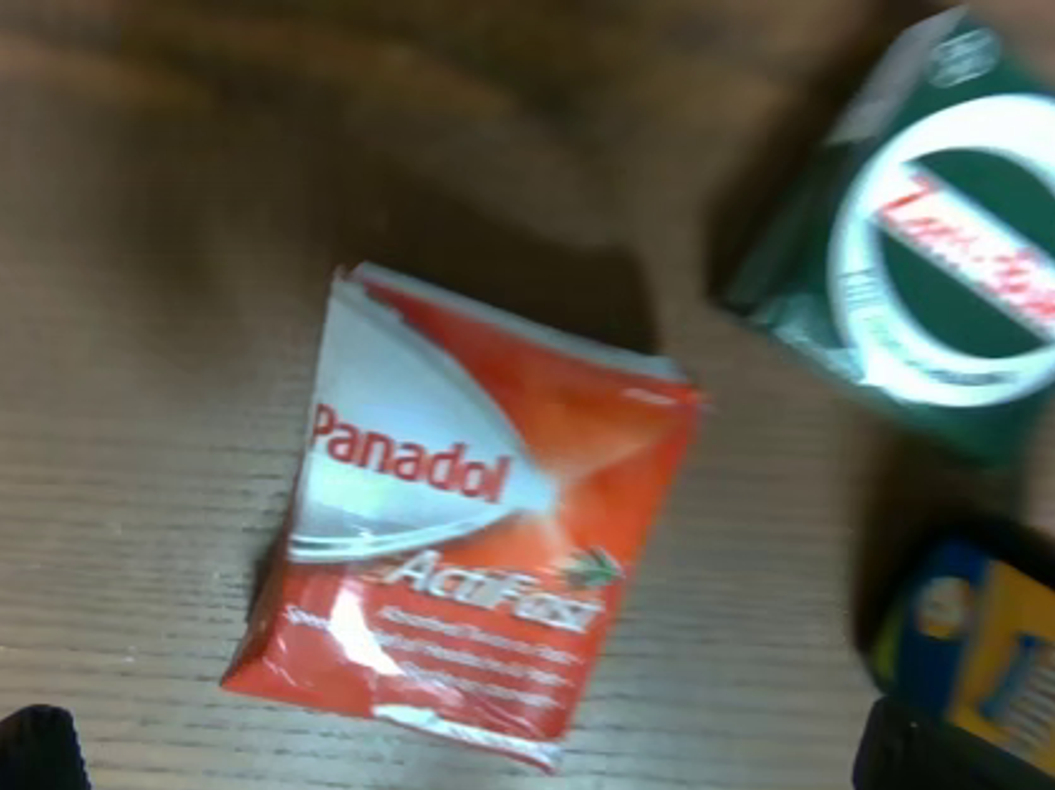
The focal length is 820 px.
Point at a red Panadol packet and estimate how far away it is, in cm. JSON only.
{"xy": [498, 442], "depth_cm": 14.7}
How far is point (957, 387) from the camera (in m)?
0.158
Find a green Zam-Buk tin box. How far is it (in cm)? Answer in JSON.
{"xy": [962, 238], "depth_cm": 15.1}
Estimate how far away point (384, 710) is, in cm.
15.7
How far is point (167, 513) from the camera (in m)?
0.182
